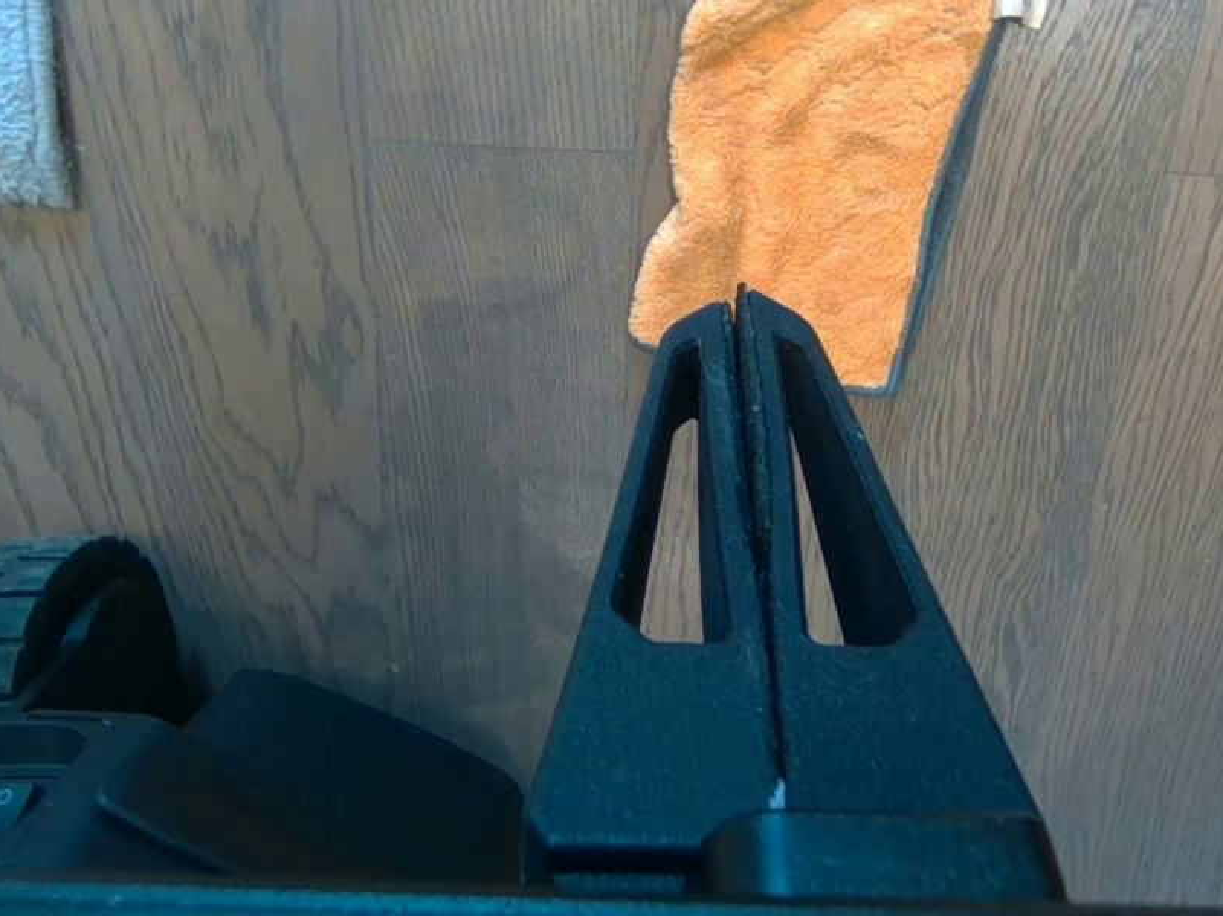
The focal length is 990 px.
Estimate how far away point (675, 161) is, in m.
0.452
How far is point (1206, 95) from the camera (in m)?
0.448
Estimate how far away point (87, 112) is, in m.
0.464
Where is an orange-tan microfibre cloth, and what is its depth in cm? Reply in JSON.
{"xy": [838, 25], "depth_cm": 43.2}
